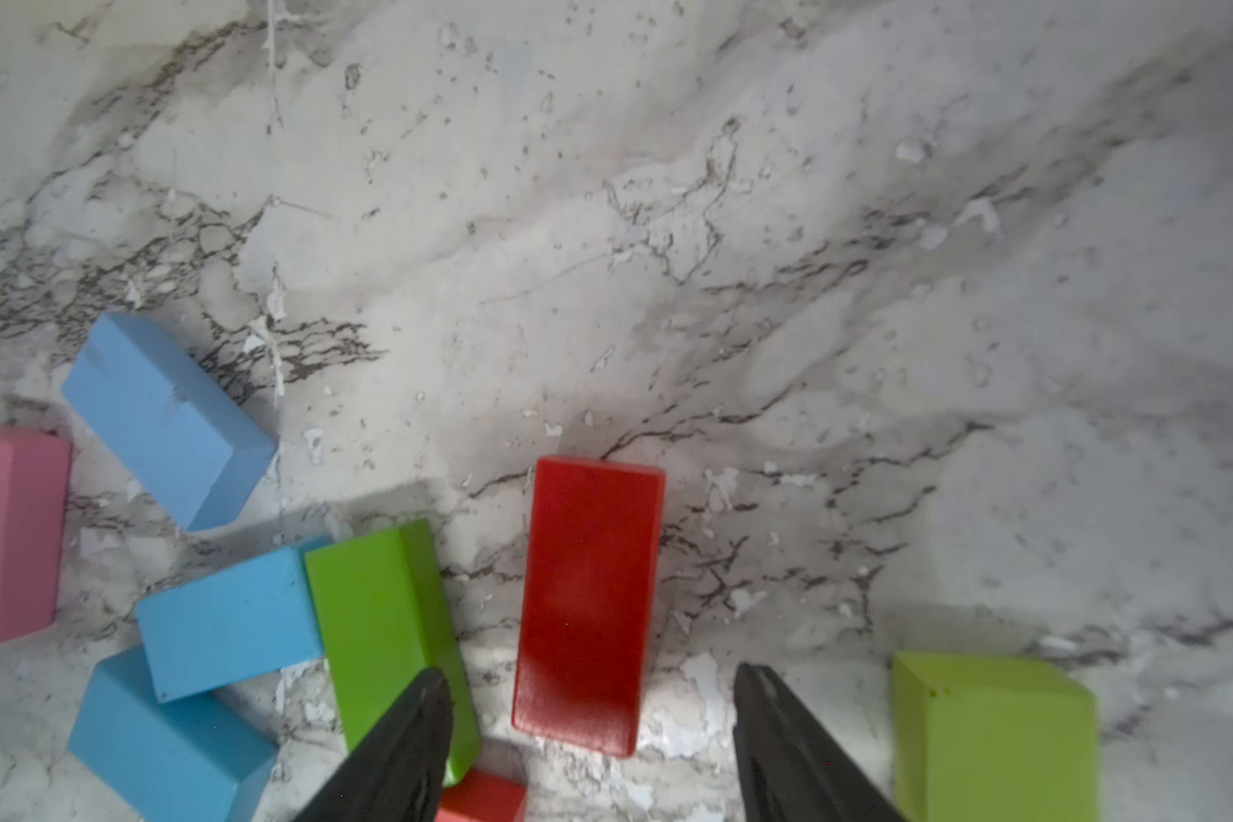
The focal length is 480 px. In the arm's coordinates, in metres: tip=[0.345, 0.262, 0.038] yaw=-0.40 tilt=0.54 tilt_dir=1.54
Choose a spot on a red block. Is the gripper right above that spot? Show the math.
Red block: pixel (590, 594)
Where the gripper would land: (597, 668)
Error right in the image: about -0.002 m
Error up in the image: about 0.015 m
Image right, in the arm's axes = (cos(yaw), sin(yaw)) = (cos(-0.40), sin(-0.40)) = (0.921, -0.389)
Image up, in the arm's axes = (-sin(yaw), cos(yaw)) = (0.389, 0.921)
Move = error right * image right + error up * image up = -0.002 * (0.921, -0.389) + 0.015 * (0.389, 0.921) = (0.004, 0.015) m
Target = tip + move = (0.345, 0.262) + (0.004, 0.015) = (0.349, 0.277) m
Distance to move = sqrt(0.004^2 + 0.015^2) = 0.016 m
Lined up (within 0.02 m)? 0.016 < 0.02, so yes
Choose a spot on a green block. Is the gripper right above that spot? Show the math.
Green block: pixel (375, 617)
Where the gripper would land: (597, 668)
Error right in the image: about -0.057 m
Error up in the image: about 0.006 m
Image right, in the arm's axes = (cos(yaw), sin(yaw)) = (cos(-0.40), sin(-0.40)) = (0.921, -0.389)
Image up, in the arm's axes = (-sin(yaw), cos(yaw)) = (0.389, 0.921)
Move = error right * image right + error up * image up = -0.057 * (0.921, -0.389) + 0.006 * (0.389, 0.921) = (-0.050, 0.028) m
Target = tip + move = (0.345, 0.262) + (-0.050, 0.028) = (0.295, 0.290) m
Distance to move = sqrt((-0.050)^2 + 0.028^2) = 0.057 m
Lined up (within 0.02 m)? 0.057 >= 0.02, so no
